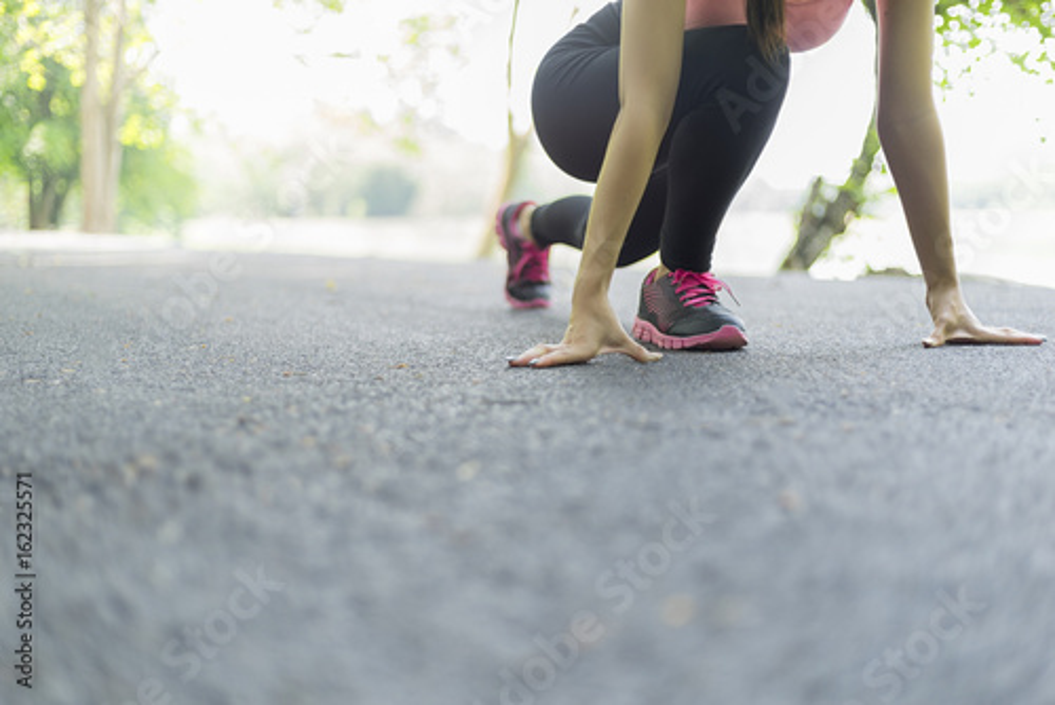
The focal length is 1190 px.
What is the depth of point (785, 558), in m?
0.87
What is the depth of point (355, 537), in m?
0.88
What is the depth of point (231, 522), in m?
0.90
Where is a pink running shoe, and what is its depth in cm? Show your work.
Pixel: (686, 313)
Edge pixels: (642, 298), (745, 334)
Apparent size = sqrt((745 - 642)^2 + (334 - 298)^2) = 109 px
True size ≈ 14.0 cm
Distance from the camera = focal length * true size / apparent size = 1190 * 14.0 / 109 = 152.8 cm
